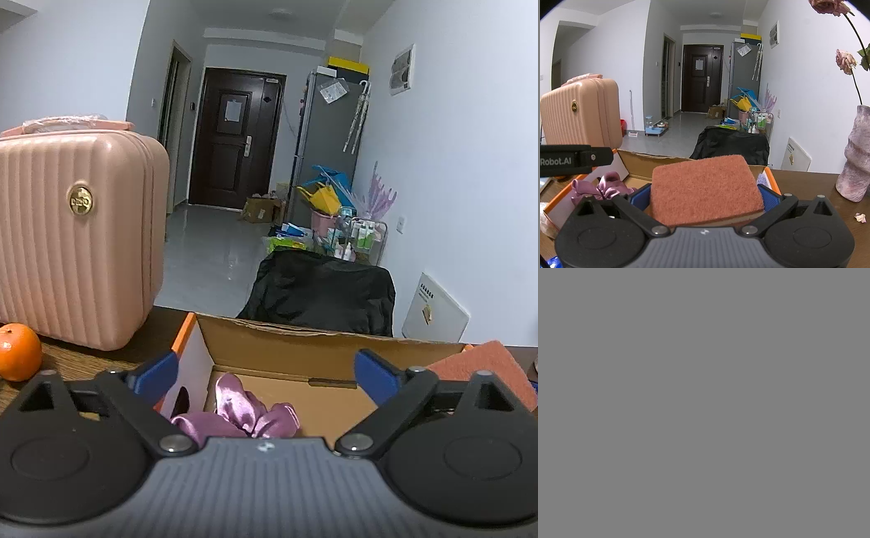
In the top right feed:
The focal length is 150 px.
Of the red-brown scouring sponge at (705, 187) and the surface at (606, 75), the one with the larger depth is the surface at (606, 75).
The surface at (661, 97) appears at a camera distance of 3.2 m.
The distance from the camera to the surface at (772, 25) is 1.5 m.
distance from the red-brown scouring sponge at (705, 187) to the surface at (772, 25) is roughly 2.4 m
In terms of distance to the camera, between the surface at (720, 153) and the surface at (690, 30) the larger belongs to the surface at (690, 30).
